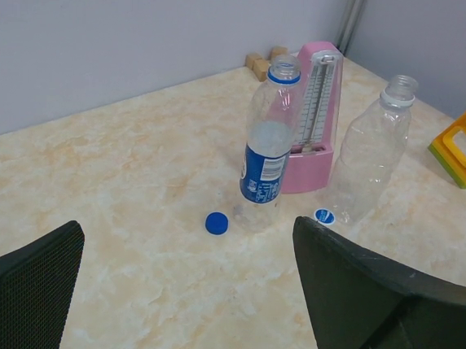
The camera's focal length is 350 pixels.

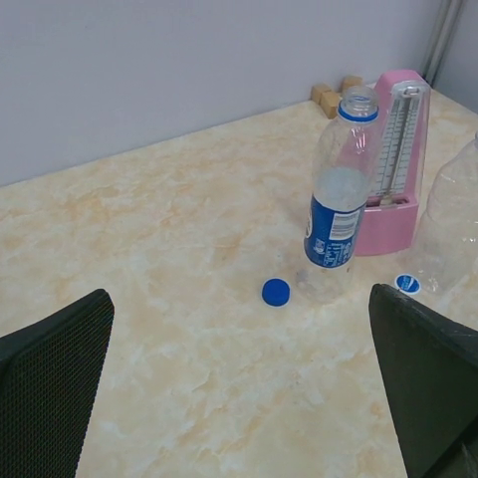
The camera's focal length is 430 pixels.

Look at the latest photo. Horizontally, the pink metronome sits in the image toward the right.
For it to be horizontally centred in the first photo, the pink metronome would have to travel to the left.
